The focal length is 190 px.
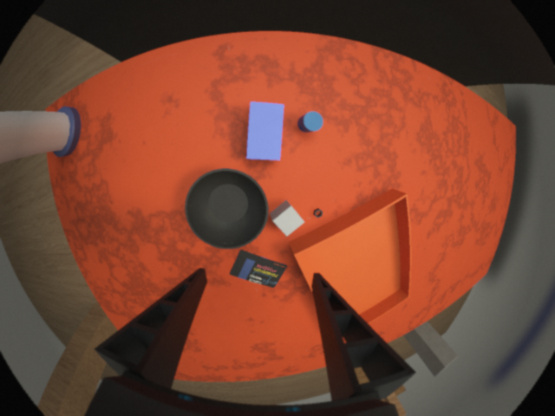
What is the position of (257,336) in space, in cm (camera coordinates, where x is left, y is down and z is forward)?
(4.6, 29.1, 37.0)

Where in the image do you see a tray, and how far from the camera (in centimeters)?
(363, 254), 33.7 centimeters

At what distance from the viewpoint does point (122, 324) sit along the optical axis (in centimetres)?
31.4

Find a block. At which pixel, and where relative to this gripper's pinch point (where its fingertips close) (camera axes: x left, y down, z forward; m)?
(264, 131), offset (0.001, -0.144, 0.085)

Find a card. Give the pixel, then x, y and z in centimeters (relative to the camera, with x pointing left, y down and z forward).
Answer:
(257,269), at (3.2, 10.2, 31.1)

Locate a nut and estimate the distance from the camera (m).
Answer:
[316, 211], 0.289 m

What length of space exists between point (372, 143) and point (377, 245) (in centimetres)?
19.2

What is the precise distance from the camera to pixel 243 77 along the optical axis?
0.220 metres

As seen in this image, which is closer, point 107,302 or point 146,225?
point 146,225

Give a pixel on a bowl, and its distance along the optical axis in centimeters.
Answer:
(226, 208), 26.9 centimeters

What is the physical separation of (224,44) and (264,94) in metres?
0.101

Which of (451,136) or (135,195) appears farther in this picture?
(451,136)

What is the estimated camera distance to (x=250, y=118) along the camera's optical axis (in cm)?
21.3

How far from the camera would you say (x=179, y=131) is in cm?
22.8

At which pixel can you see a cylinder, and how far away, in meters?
[310, 122], 0.225 meters

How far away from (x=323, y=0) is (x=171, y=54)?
428mm

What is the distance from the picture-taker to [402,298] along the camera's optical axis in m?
0.372

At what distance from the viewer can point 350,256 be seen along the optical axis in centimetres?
33.2

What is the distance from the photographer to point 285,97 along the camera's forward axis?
0.238m

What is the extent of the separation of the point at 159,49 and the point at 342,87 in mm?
283

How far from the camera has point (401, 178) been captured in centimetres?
30.5

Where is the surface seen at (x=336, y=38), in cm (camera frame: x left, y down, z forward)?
(-9.3, -26.8, 21.4)

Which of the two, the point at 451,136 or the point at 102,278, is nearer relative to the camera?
the point at 102,278
